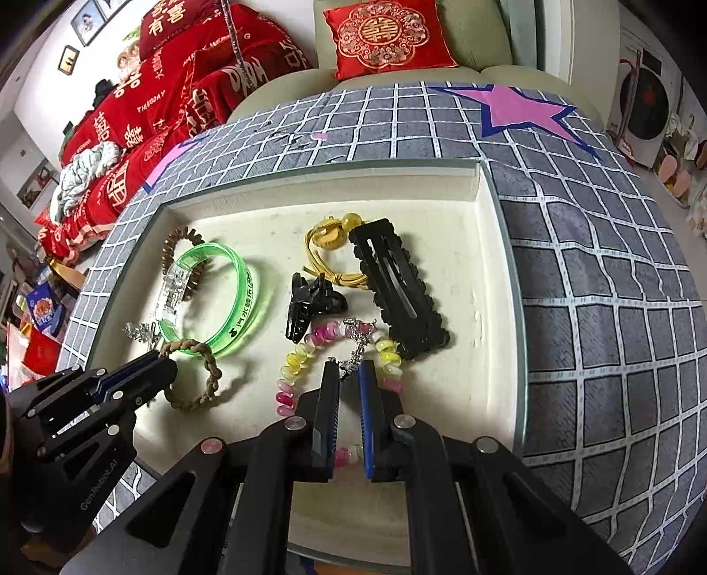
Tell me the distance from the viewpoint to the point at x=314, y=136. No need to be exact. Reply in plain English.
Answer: Looking through the camera, the point at x=314, y=136 is about 0.26 metres away.
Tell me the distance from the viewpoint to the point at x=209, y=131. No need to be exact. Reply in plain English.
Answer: Looking through the camera, the point at x=209, y=131 is about 0.40 metres away.
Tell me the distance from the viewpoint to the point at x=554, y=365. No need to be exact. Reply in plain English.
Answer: Looking through the camera, the point at x=554, y=365 is about 0.11 metres away.
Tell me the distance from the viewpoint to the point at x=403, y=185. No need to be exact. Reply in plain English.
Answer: Looking through the camera, the point at x=403, y=185 is about 0.17 metres away.
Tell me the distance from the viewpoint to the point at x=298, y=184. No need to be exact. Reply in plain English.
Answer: Looking through the camera, the point at x=298, y=184 is about 0.18 metres away.
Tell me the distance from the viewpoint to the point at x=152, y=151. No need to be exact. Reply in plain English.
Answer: Looking through the camera, the point at x=152, y=151 is about 0.83 metres away.
